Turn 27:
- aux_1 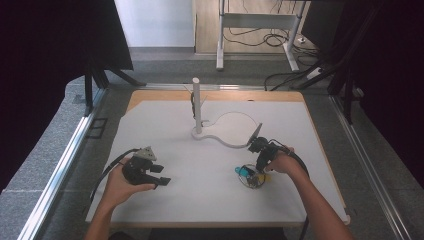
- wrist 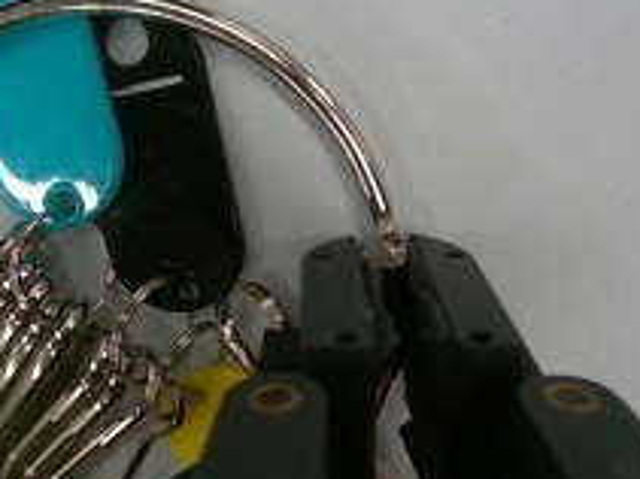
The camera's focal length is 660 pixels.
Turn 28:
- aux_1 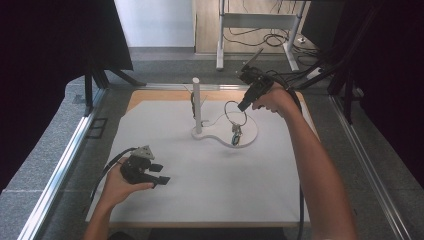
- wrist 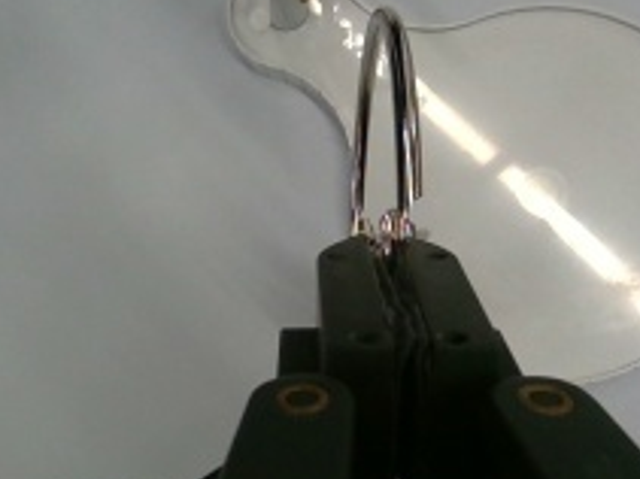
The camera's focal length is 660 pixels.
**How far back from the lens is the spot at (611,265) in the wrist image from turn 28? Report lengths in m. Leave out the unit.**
0.286

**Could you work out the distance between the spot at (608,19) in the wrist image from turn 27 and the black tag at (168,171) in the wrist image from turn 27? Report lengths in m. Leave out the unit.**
0.070

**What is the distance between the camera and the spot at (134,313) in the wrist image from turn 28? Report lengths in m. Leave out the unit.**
0.324

